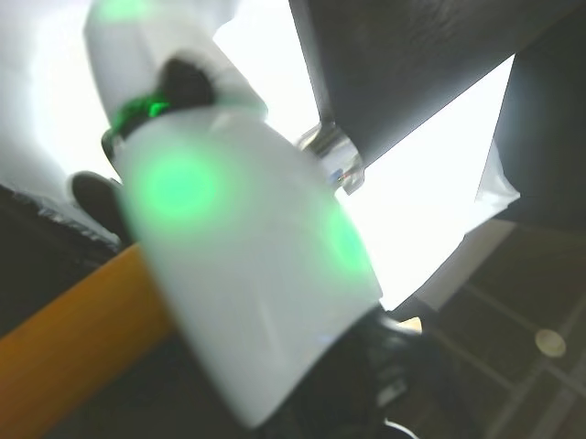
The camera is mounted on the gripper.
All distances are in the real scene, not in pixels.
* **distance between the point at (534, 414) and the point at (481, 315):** 0.66 m
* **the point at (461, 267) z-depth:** 2.22 m
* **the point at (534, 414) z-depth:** 1.82 m
